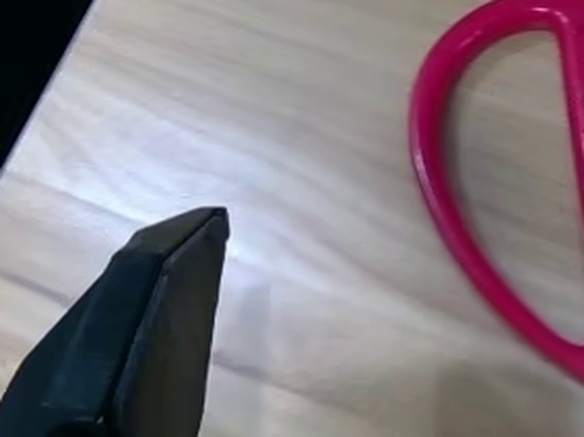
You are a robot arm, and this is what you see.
the spot at (488, 89) z distance from camera ... 16.5 cm
estimated depth of the spot at (417, 184) ... 16.5 cm
the spot at (574, 271) → the spot at (417, 184) length ... 3.6 cm
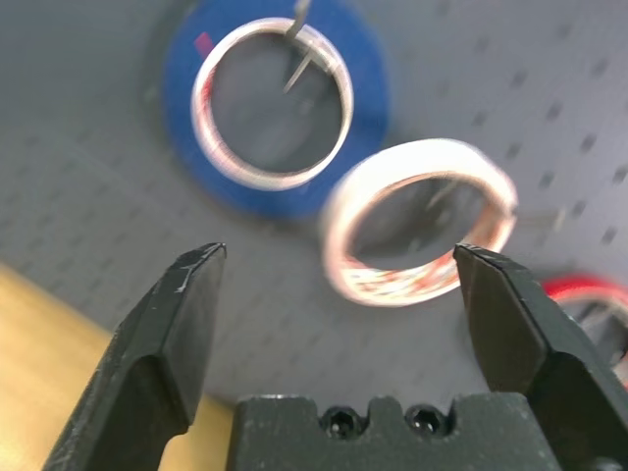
the spot at (247, 255) z distance from camera ... 25.6 cm
estimated depth of the spot at (376, 17) ... 19.1 cm
the spot at (328, 202) → the spot at (546, 146) length ... 11.8 cm
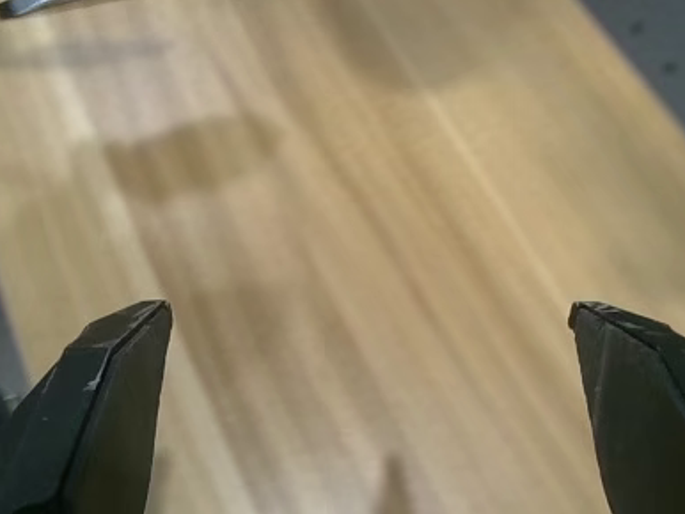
the spot at (267, 335) z distance from camera ... 25.0 cm
estimated depth of the spot at (284, 240) ... 26.9 cm
the spot at (11, 52) → the spot at (637, 98) length ... 27.5 cm
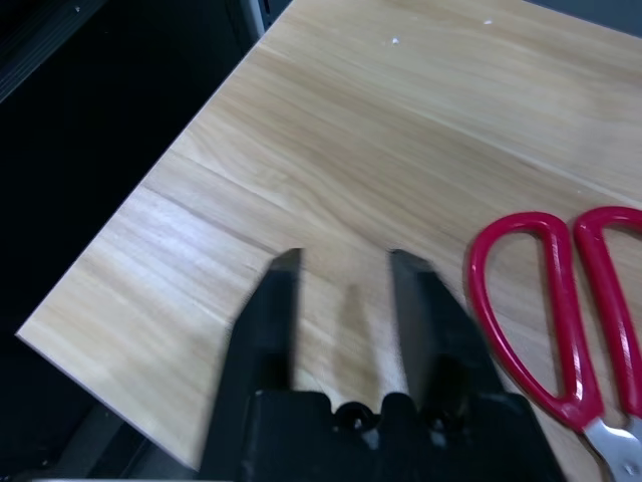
the spot at (154, 66) z distance from camera ... 50.2 cm
estimated depth of the spot at (362, 386) ... 15.1 cm
the spot at (451, 265) → the spot at (362, 386) length ... 6.2 cm
